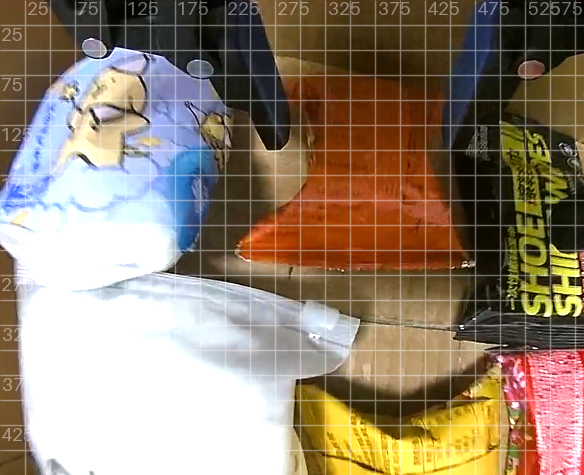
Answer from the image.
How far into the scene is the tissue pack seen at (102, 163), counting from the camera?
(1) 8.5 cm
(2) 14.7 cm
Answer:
1
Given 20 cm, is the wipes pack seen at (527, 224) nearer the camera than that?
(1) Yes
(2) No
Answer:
1
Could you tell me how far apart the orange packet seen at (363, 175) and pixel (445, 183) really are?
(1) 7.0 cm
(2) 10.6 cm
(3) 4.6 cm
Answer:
1
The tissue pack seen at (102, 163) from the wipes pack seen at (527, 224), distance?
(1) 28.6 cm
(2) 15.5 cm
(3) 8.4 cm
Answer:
2
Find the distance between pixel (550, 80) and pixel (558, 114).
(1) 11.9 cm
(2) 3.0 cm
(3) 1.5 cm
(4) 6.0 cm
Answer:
2
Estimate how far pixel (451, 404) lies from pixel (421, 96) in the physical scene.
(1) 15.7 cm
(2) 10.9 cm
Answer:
2
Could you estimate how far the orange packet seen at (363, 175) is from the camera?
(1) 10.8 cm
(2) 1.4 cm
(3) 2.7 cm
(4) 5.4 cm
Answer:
1
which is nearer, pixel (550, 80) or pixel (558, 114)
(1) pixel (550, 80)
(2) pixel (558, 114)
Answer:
1
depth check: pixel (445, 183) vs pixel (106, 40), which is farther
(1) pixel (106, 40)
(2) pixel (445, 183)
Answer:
2
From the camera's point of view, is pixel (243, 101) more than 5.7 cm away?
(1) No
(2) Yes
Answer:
2
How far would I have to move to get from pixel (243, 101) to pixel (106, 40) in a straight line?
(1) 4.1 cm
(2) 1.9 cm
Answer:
1
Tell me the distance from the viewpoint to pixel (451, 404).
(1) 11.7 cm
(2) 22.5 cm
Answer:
1
